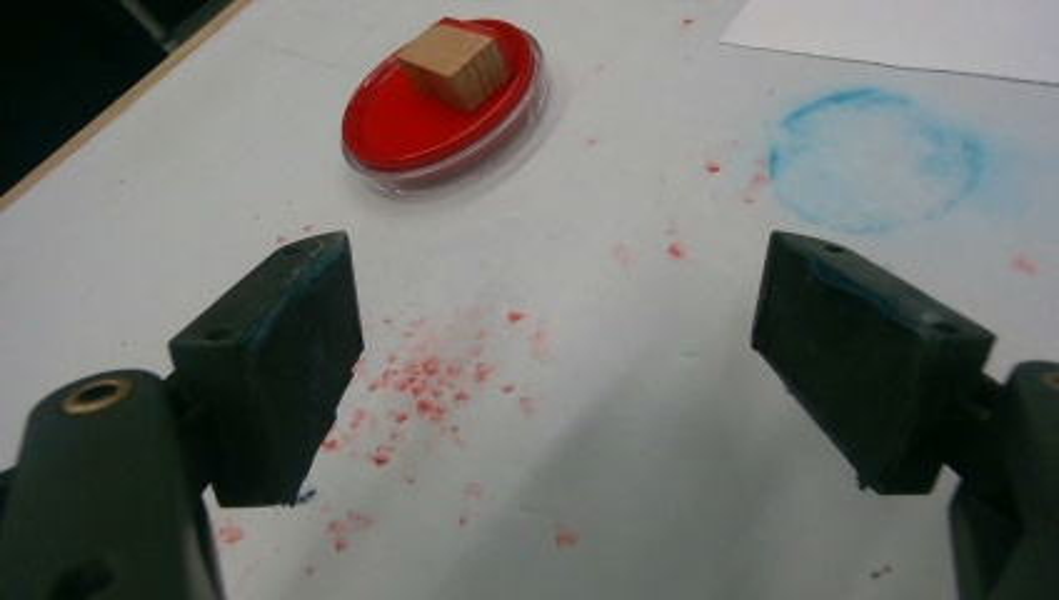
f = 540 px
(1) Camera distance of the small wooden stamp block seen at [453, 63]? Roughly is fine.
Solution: 17 cm, roughly.
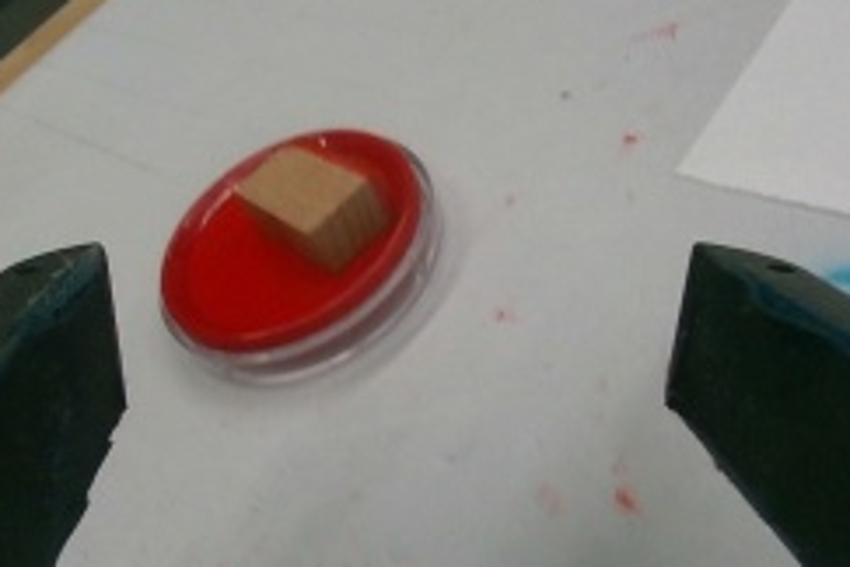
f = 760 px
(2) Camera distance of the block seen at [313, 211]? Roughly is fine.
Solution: 18 cm, roughly.
